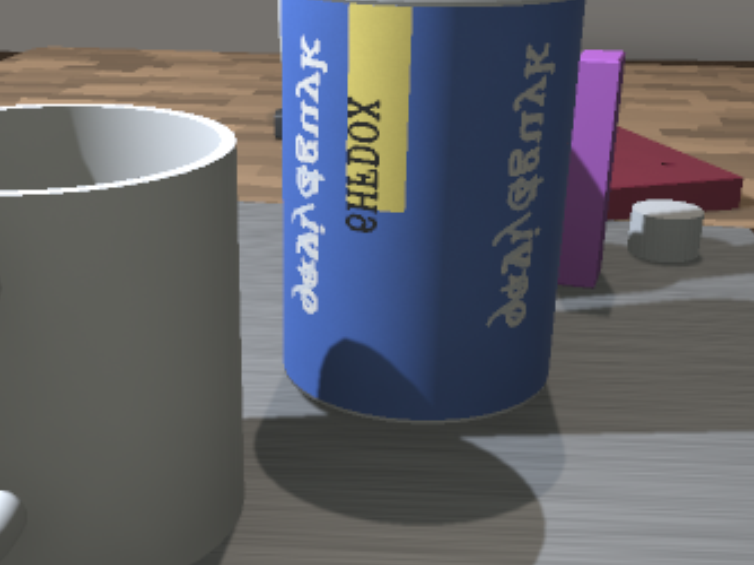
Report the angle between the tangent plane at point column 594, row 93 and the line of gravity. 0°
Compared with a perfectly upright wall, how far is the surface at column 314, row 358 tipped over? 0°
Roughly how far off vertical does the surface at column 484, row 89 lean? 0°
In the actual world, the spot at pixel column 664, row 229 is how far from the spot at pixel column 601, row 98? 0.069 m
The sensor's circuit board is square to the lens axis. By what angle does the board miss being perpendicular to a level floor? 20°
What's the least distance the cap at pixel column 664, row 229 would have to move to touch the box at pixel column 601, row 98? 0.023 m
